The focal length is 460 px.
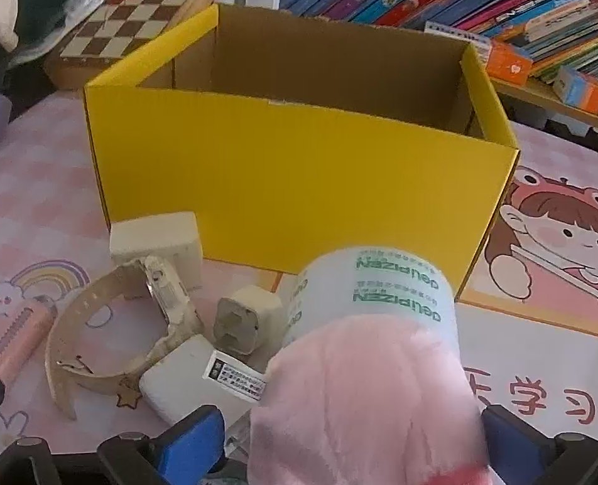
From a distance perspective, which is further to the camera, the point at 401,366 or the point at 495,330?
the point at 495,330

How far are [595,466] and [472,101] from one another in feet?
0.972

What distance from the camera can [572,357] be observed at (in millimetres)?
264

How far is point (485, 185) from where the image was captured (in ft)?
0.759

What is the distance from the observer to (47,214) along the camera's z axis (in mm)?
334

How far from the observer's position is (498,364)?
0.847 feet

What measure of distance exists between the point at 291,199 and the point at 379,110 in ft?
0.703

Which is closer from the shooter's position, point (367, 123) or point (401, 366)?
point (401, 366)

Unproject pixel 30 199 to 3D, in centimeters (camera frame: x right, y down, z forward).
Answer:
(-22.6, -4.2, 34.9)

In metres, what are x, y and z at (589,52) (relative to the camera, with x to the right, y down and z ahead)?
(0.389, -0.279, 0.522)

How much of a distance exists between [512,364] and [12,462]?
0.875 ft

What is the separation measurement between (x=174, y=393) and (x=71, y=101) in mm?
424

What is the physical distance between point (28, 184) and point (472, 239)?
35.9cm

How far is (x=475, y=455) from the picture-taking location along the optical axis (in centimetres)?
11.8

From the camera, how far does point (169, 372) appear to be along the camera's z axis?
0.211 metres

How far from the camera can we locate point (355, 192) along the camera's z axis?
0.828 ft

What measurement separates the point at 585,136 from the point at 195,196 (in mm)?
555

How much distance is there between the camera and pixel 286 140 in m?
0.240

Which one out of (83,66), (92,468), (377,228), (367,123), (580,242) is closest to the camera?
(92,468)

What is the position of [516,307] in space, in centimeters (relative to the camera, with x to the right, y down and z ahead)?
(14.8, 4.3, 29.6)

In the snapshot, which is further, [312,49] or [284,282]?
[312,49]

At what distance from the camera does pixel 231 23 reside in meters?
0.407

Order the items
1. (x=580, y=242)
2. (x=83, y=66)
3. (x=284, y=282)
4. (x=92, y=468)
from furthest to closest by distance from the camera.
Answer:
(x=83, y=66), (x=580, y=242), (x=284, y=282), (x=92, y=468)
